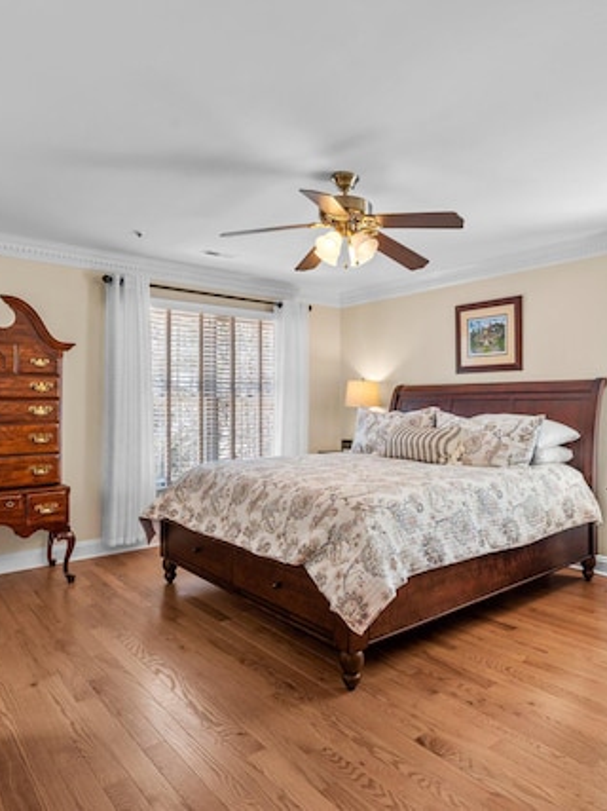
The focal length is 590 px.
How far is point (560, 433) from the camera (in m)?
4.176
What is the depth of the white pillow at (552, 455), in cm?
412.5
